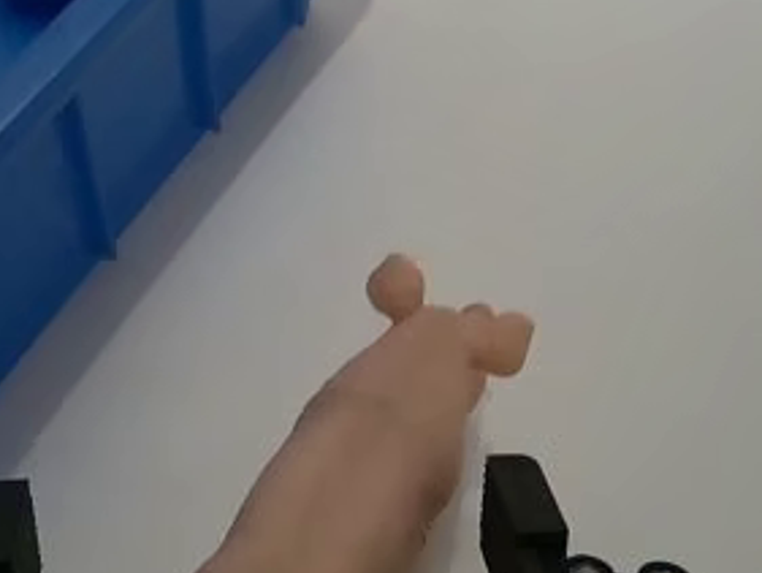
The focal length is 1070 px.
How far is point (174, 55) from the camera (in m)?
0.24
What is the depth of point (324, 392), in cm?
18.3
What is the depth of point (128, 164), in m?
0.24
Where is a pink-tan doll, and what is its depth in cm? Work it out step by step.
Pixel: (353, 438)
Opposite edges: (265, 472), (427, 554)
Apparent span = sqrt((427 - 265)**2 + (554 - 472)**2) = 182 px
Real span ~ 2.9 cm
Distance from the camera = focal length * real span / apparent span = 1070 * 2.9 / 182 = 17.0 cm
